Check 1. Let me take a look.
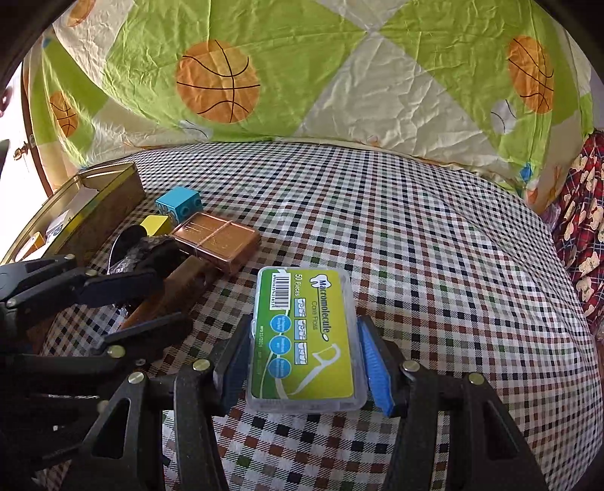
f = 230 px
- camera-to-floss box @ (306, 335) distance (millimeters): 100
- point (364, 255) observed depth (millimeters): 185
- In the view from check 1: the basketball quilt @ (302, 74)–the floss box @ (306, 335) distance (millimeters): 341
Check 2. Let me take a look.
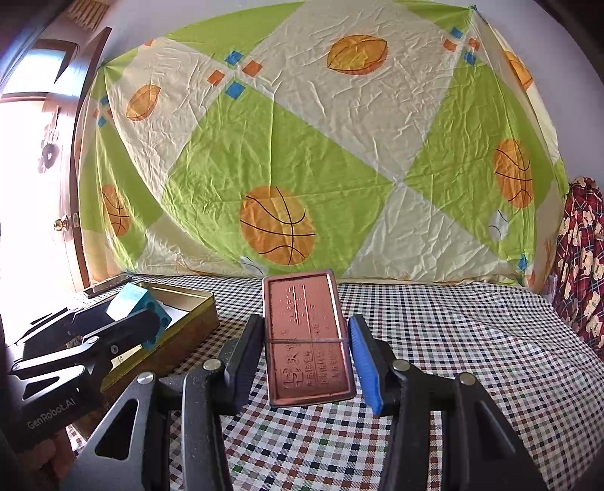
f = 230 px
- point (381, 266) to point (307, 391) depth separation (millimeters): 346
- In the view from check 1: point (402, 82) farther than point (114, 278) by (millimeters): 141
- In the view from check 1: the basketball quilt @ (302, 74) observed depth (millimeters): 258
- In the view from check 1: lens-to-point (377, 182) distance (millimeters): 271
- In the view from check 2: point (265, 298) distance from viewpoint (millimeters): 122
